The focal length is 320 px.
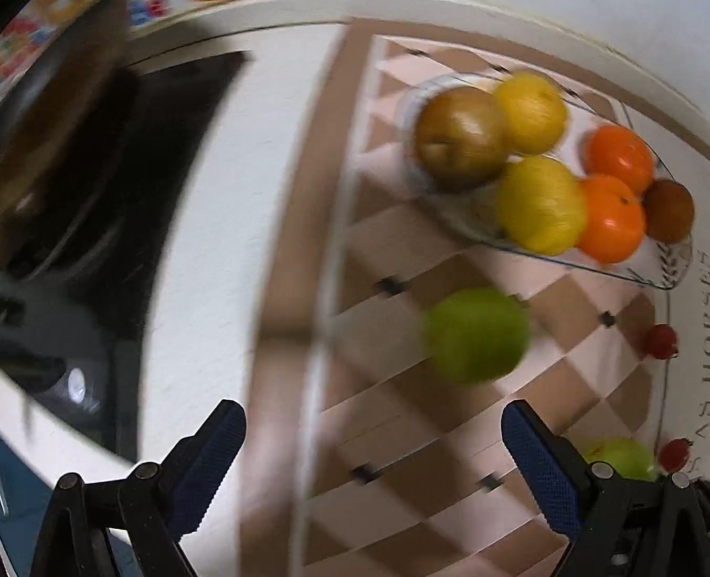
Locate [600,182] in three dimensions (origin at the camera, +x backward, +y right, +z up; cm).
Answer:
(-15.6, 15.7, 7.2)

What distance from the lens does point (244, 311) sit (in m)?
0.207

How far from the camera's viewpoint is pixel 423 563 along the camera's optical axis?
159mm

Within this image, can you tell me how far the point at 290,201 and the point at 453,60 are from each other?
0.218m

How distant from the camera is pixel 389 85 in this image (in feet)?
0.799

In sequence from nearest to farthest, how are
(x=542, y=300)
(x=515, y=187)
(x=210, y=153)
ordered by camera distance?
(x=515, y=187) → (x=542, y=300) → (x=210, y=153)

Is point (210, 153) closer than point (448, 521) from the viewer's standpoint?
No

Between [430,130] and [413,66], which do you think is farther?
[413,66]

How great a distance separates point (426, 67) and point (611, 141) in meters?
0.178

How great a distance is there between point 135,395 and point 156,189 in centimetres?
17.1

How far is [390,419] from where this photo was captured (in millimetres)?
185

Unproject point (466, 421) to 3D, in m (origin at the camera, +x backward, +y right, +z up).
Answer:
(-0.182, 0.070, -0.084)

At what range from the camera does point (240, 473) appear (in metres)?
0.182

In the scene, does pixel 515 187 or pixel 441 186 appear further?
pixel 441 186

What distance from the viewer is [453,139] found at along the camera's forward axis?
0.159 m

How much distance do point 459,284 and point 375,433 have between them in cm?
10.9

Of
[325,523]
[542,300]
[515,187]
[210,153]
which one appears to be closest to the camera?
[515,187]

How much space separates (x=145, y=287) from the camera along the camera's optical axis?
212 millimetres

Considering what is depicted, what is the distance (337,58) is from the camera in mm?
256

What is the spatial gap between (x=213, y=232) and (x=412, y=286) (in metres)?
0.149

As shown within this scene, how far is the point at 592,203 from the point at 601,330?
97 millimetres

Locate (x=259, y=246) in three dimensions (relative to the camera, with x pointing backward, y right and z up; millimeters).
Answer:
(-216, -66, 30)

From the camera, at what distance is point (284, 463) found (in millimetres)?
183
